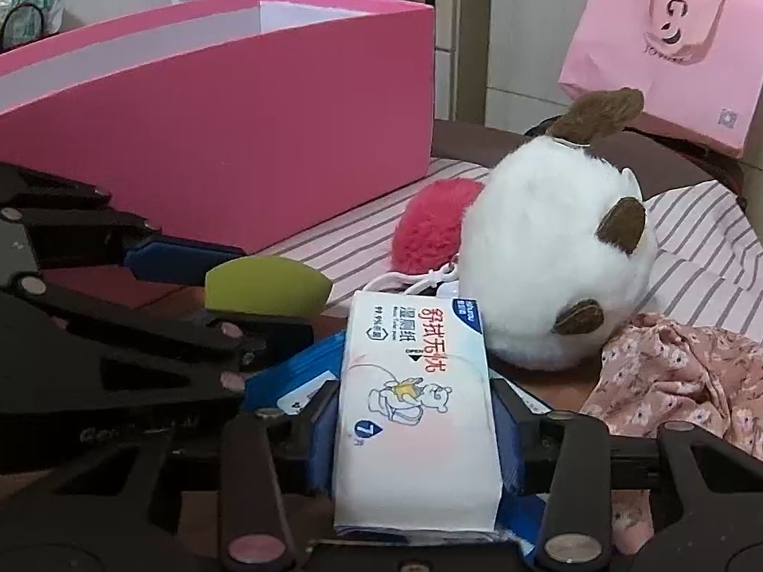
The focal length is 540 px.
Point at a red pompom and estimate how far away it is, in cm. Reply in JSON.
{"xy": [427, 237], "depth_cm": 23.0}
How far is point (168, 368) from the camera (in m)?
0.115
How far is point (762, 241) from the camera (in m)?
0.816
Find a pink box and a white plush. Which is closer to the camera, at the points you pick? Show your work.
Pink box: at (244, 116), depth: about 22.6 cm
White plush: at (532, 256), depth: about 16.9 cm
Depths: 16.9 < 22.6
Closer: white plush
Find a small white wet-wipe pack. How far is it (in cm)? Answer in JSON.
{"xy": [415, 455], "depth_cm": 11.5}
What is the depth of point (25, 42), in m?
1.044
